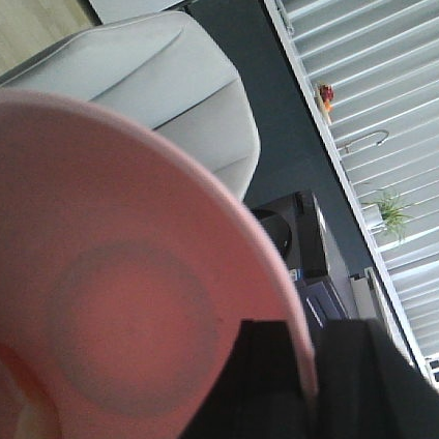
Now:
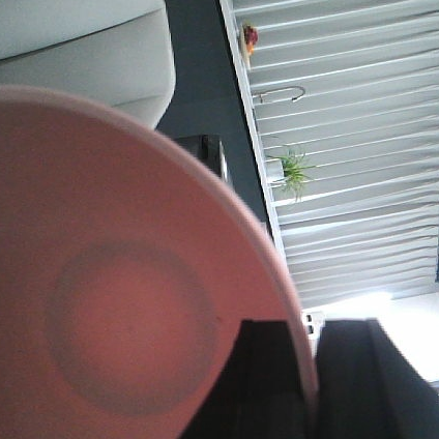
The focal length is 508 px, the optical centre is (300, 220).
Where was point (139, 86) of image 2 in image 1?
[228, 152]
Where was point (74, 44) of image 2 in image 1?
[167, 126]
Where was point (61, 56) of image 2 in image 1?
hidden
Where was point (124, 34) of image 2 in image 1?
[208, 108]
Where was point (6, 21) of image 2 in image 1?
hidden
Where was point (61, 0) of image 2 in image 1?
[151, 90]
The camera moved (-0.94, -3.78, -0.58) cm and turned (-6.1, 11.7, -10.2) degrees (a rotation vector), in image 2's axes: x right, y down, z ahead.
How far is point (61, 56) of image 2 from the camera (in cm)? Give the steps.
Same point in image 1: hidden, so can't triangulate
Depth ≈ 99.9 cm
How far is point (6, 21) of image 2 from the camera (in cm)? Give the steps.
Same point in image 1: hidden, so can't triangulate
Depth ≈ 91.0 cm
